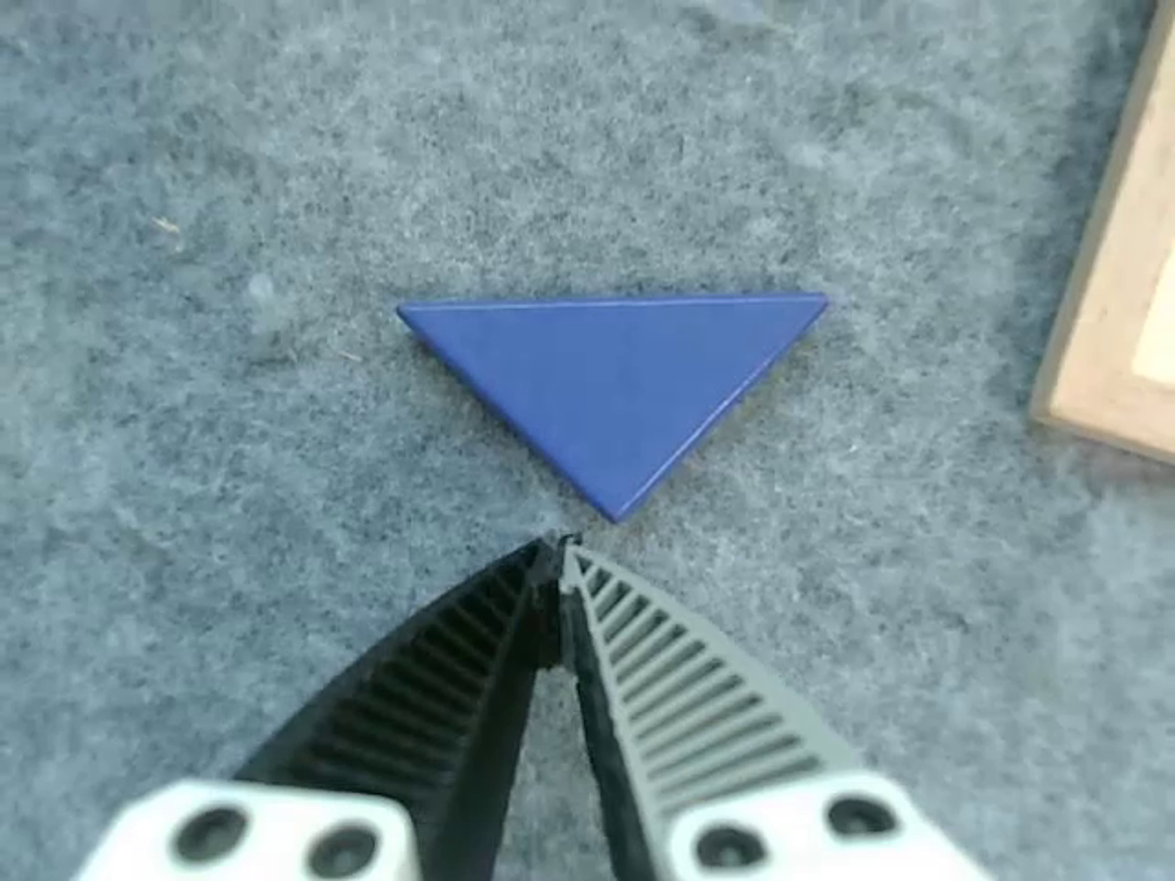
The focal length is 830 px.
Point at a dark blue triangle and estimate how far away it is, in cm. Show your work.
Pixel: (615, 377)
Opposite edges: (612, 298), (616, 520)
Size in the image = sqrt((616 - 612)**2 + (520 - 298)**2) = 222 px
Physical size ~ 3.1 cm
Depth = focal length * physical size / size in the image = 830 * 3.1 / 222 = 11.6 cm
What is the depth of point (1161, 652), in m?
0.12
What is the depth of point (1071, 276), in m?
0.12
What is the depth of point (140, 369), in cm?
13.1
